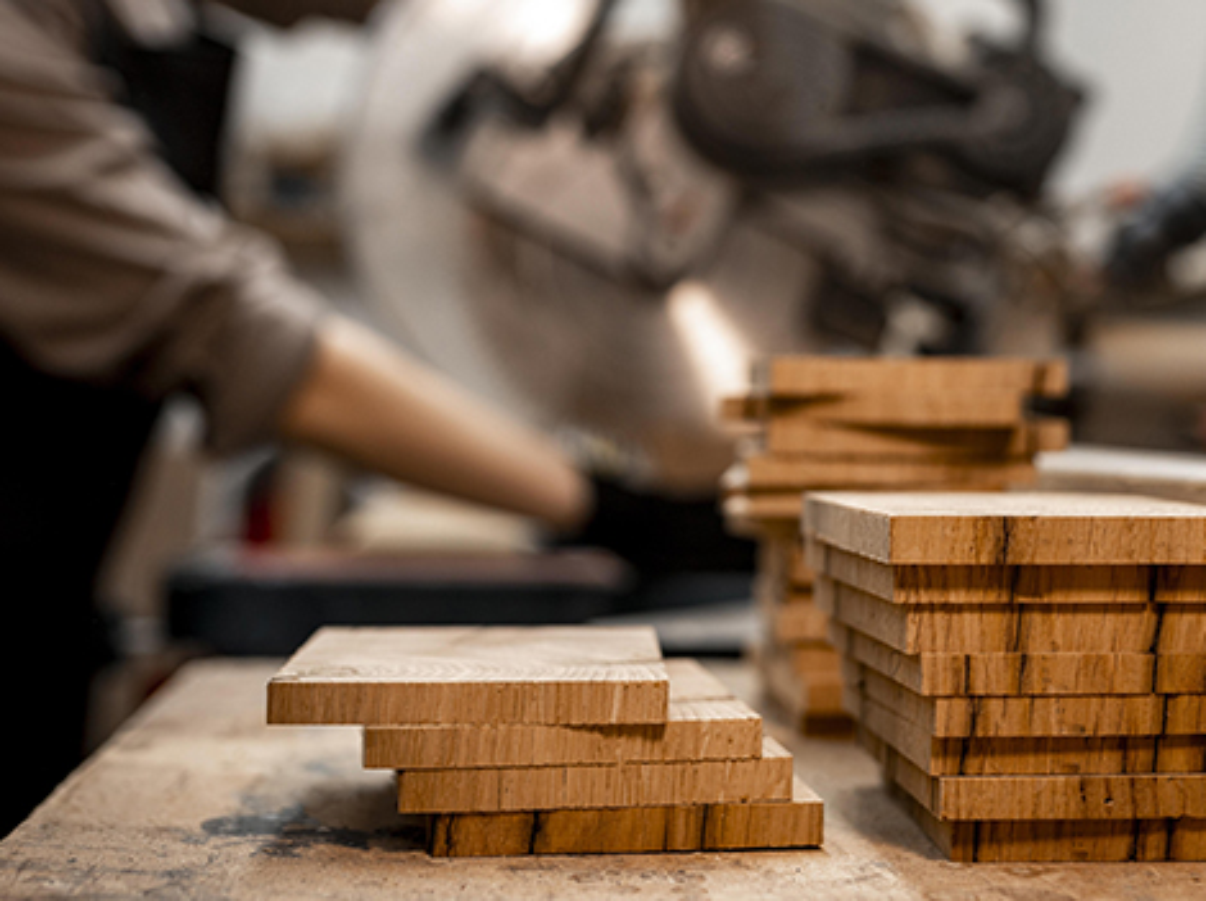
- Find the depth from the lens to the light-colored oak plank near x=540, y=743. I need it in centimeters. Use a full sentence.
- Judging by eye, the light-colored oak plank near x=540, y=743 is 57.5 cm from the camera.
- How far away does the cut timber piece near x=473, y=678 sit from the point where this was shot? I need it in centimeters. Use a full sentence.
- The distance from the camera to the cut timber piece near x=473, y=678 is 57.5 cm.
